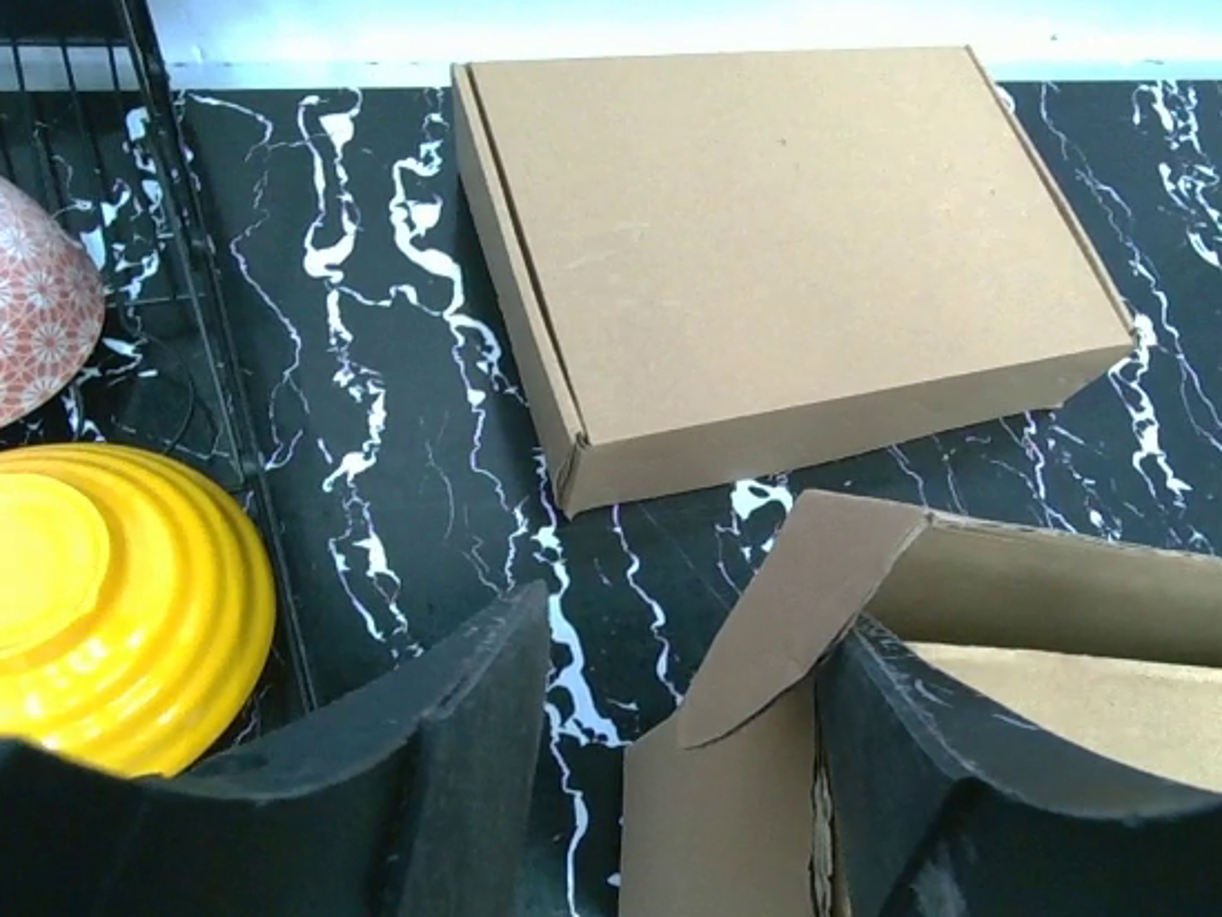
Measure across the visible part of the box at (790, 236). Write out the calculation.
True span ≈ 18.8 cm
Opposite edges: (754, 55), (835, 456)
Span in the image = sqrt((835 - 754)^2 + (456 - 55)^2) = 409 px
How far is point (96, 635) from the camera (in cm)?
23.5
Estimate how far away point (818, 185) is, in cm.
37.3
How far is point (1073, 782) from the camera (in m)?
0.072
